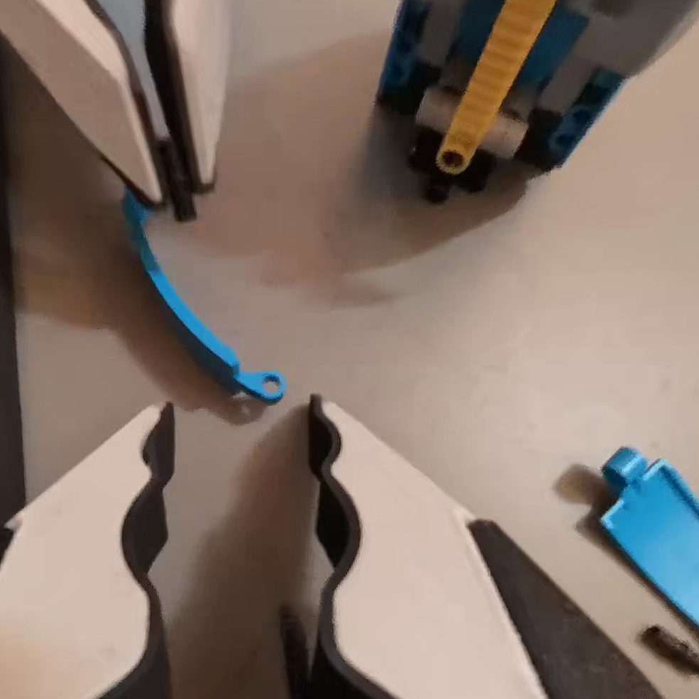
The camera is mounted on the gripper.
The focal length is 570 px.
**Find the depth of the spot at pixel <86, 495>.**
0.089 metres.

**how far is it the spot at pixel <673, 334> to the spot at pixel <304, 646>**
0.134 metres.

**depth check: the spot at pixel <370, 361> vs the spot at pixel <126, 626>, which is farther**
The spot at pixel <370, 361>.

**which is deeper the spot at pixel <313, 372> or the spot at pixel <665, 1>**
The spot at pixel <313, 372>.

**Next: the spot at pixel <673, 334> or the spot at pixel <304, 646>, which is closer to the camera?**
The spot at pixel <304, 646>.

